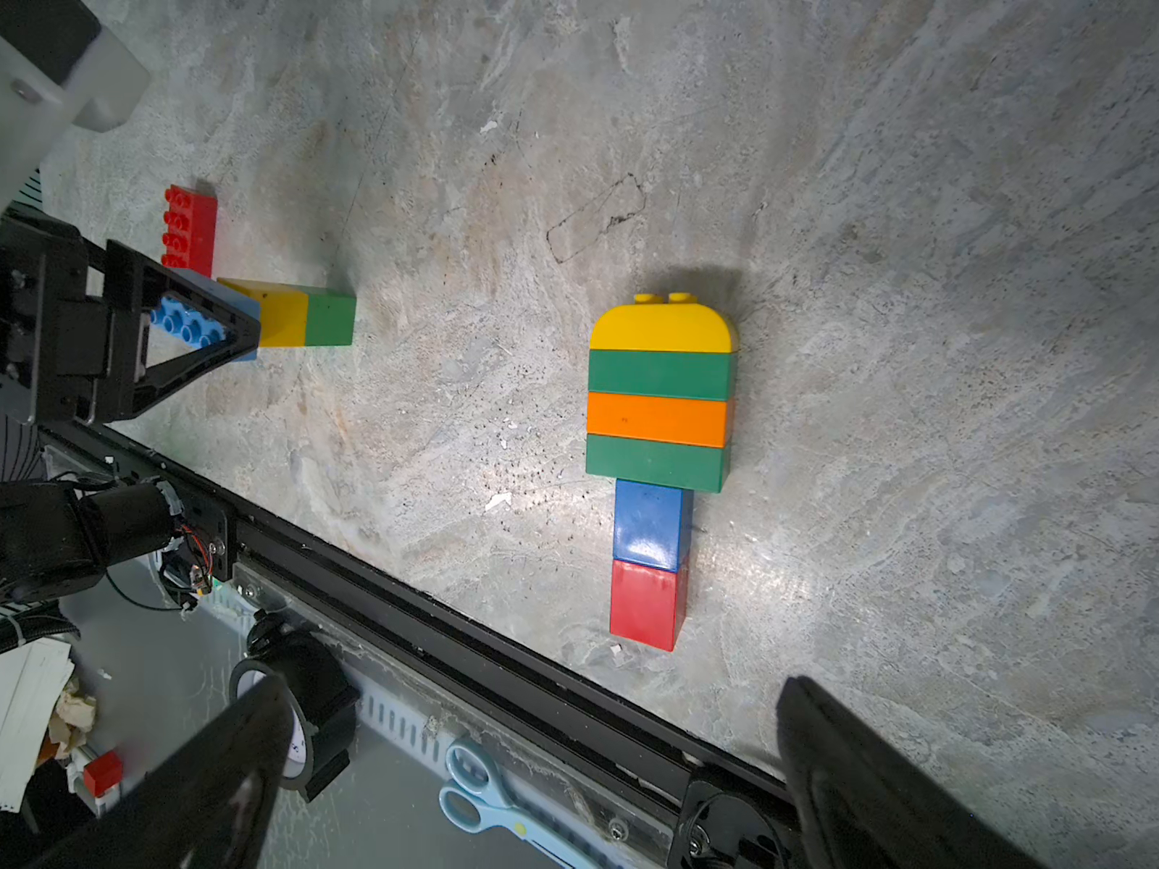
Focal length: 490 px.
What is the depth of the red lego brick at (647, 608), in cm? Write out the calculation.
True size ≈ 3.6 cm
Edges: (646, 643), (650, 567)
Size in the image = √((650 − 646)² + (643 − 567)²) = 76 px
Distance from the camera = focal length × true size ÷ size in the image = 490 × 3.6 ÷ 76 = 23.2 cm
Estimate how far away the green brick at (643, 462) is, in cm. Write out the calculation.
True size ≈ 6.4 cm
Edges: (586, 456), (726, 471)
Size in the image = √((726 − 586)² + (471 − 456)²) = 141 px
Distance from the camera = focal length × true size ÷ size in the image = 490 × 6.4 ÷ 141 = 22.2 cm
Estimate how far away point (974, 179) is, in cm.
18.6
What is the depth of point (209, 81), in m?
0.38
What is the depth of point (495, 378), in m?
0.30
